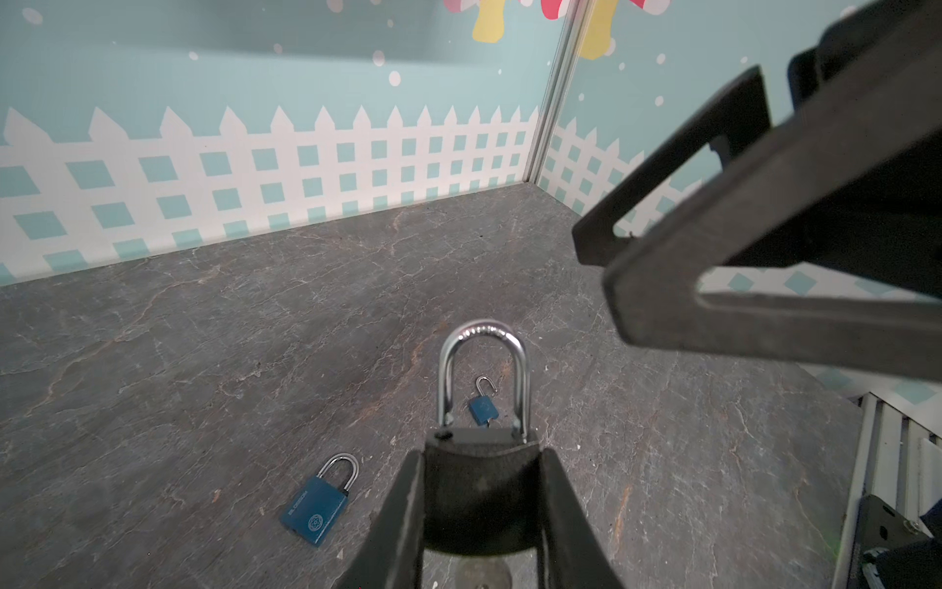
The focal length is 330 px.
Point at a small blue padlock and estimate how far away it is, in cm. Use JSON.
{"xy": [319, 504], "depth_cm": 26.3}
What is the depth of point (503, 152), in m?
0.789
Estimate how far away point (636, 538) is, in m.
0.300
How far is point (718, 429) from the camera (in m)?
0.404
